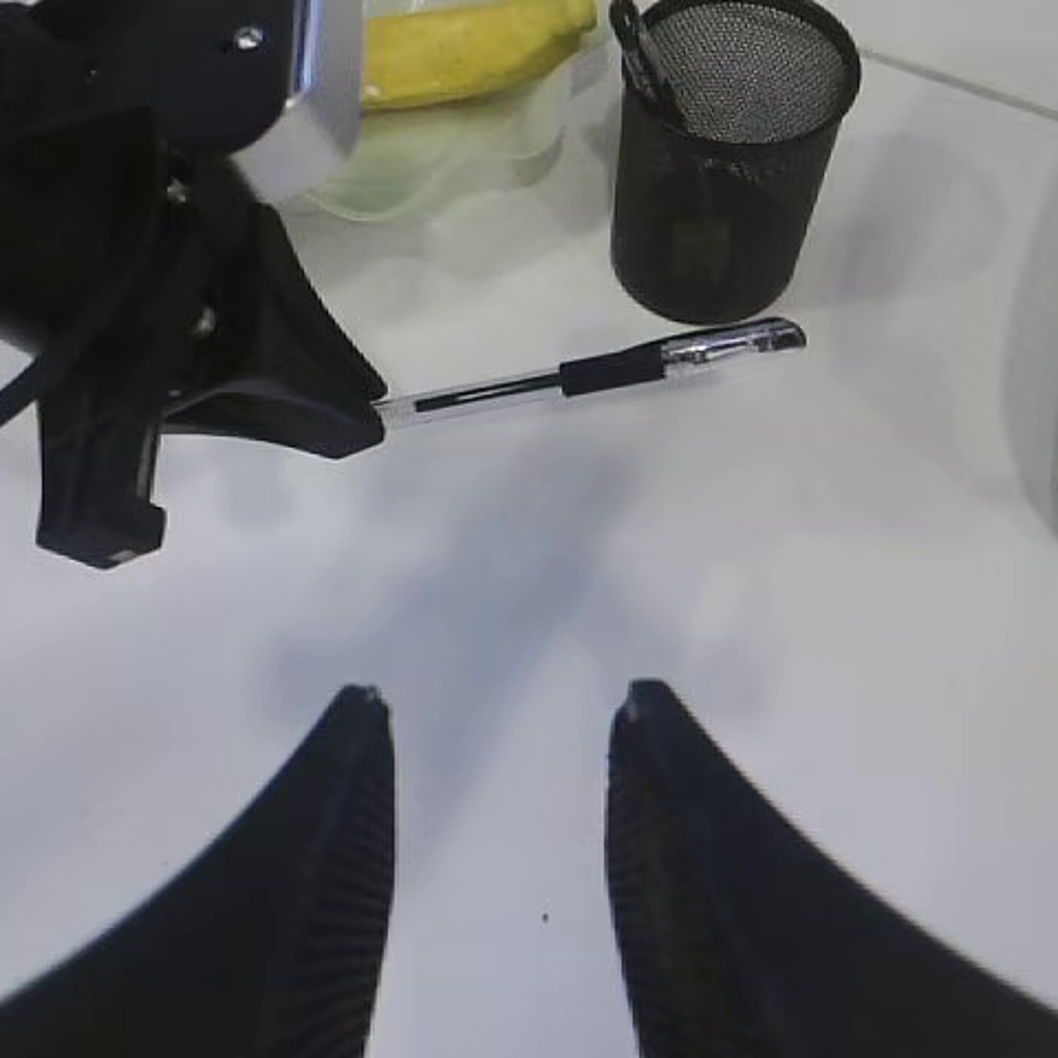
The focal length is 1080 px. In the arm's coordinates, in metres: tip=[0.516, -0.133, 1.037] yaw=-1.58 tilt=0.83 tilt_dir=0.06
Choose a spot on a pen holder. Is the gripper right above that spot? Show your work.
Pen holder: pixel (721, 155)
Where the gripper would land: (541, 863)
Gap right in the image ≈ 0.069 m
Gap up in the image ≈ 0.220 m
Image right, in the arm's axes = (cos(yaw), sin(yaw)) = (cos(-1.58), sin(-1.58)) = (-0.009, -1.000)
Image up, in the arm's axes = (-sin(yaw), cos(yaw)) = (1.000, -0.009)
Move = gap right × image right + gap up × image up = 0.069 × (-0.009, -1.000) + 0.220 × (1.000, -0.009) = (0.219, -0.071) m
Goal = tip + move = (0.516, -0.133) + (0.219, -0.071) = (0.735, -0.204) m
Distance to move = √(0.219² + (-0.071)²) = 0.230 m
Lined up (within 0.02 m)? 0.230 ≥ 0.02, so no
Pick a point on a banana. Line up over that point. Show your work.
Banana: pixel (457, 51)
Where the gripper would land: (541, 863)
Gap right in the image ≈ -0.027 m
Gap up in the image ≈ 0.340 m
Image right, in the arm's axes = (cos(yaw), sin(yaw)) = (cos(-1.58), sin(-1.58)) = (-0.009, -1.000)
Image up, in the arm's axes = (-sin(yaw), cos(yaw)) = (1.000, -0.009)
Move = gap right × image right + gap up × image up = -0.027 × (-0.009, -1.000) + 0.340 × (1.000, -0.009) = (0.340, 0.024) m
Goal = tip + move = (0.516, -0.133) + (0.340, 0.024) = (0.856, -0.109) m
Distance to move = √(0.340² + 0.024²) = 0.341 m
Already lined up (within 0.02 m)? 0.341 ≥ 0.02, so no
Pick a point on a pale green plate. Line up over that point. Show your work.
Pale green plate: pixel (457, 146)
Where the gripper would land: (541, 863)
Gap right in the image ≈ -0.031 m
Gap up in the image ≈ 0.318 m
Image right, in the arm's axes = (cos(yaw), sin(yaw)) = (cos(-1.58), sin(-1.58)) = (-0.009, -1.000)
Image up, in the arm's axes = (-sin(yaw), cos(yaw)) = (1.000, -0.009)
Move = gap right × image right + gap up × image up = -0.031 × (-0.009, -1.000) + 0.318 × (1.000, -0.009) = (0.318, 0.028) m
Goal = tip + move = (0.516, -0.133) + (0.318, 0.028) = (0.834, -0.105) m
Distance to move = √(0.318² + 0.028²) = 0.319 m
Already lined up (within 0.02 m)? 0.319 ≥ 0.02, so no
